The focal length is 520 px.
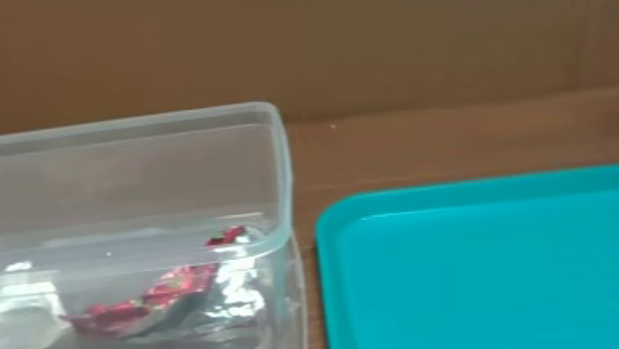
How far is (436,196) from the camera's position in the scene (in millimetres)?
430

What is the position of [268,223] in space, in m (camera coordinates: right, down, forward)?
(-0.035, 0.040, 0.421)

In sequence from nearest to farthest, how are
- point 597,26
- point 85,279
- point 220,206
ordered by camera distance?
point 85,279
point 220,206
point 597,26

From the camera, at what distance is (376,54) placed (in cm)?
59.6

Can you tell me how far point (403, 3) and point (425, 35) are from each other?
4.4 cm

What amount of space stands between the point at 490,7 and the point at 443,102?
113 millimetres

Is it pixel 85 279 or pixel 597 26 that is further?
pixel 597 26

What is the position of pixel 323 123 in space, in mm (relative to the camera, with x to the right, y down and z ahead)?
(15, -59, 610)

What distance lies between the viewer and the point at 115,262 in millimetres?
237

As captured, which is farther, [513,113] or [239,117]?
[513,113]

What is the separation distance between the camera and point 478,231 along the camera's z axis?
39.8 centimetres

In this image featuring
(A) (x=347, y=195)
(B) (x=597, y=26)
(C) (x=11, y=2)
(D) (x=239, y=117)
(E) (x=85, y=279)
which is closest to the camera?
(E) (x=85, y=279)

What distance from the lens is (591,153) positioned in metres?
0.497

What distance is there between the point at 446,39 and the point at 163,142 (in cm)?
35.2

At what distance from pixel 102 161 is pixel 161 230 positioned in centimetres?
7.7

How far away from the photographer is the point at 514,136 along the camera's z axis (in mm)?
538

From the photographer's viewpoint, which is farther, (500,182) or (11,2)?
(11,2)

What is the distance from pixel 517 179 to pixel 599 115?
0.643 ft

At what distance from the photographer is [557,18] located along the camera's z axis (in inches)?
23.10

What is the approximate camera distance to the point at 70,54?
22.70 inches

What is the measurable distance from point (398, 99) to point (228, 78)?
7.90 inches

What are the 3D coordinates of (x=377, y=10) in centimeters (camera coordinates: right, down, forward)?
(7.1, -17.6, 57.2)

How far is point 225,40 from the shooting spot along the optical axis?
22.78 inches
